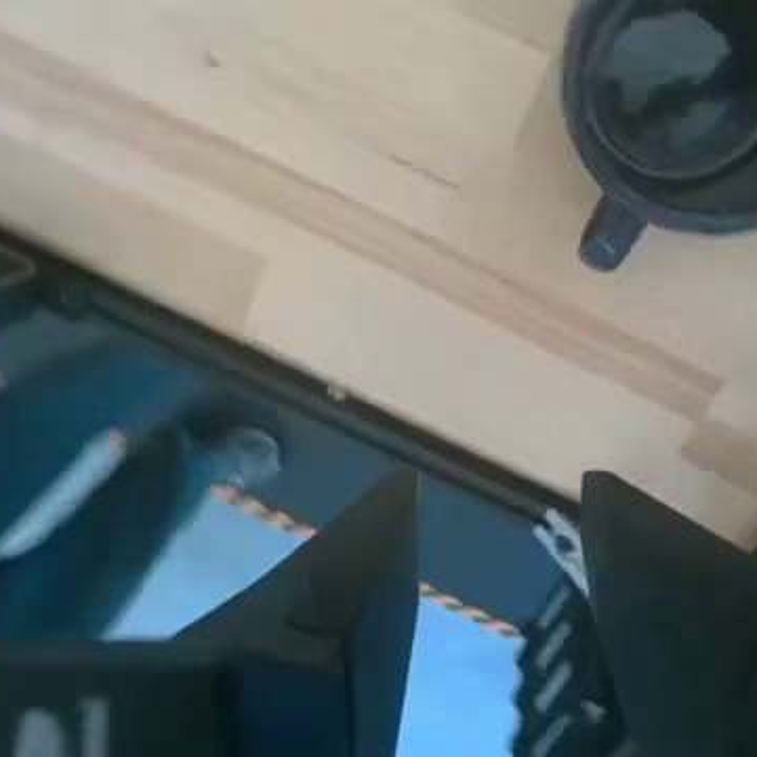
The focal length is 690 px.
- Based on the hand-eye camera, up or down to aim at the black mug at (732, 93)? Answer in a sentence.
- Move up in the image.
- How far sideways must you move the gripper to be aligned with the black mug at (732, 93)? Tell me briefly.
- 112 mm to the right, roughly.
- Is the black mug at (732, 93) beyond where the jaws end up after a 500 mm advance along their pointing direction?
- No
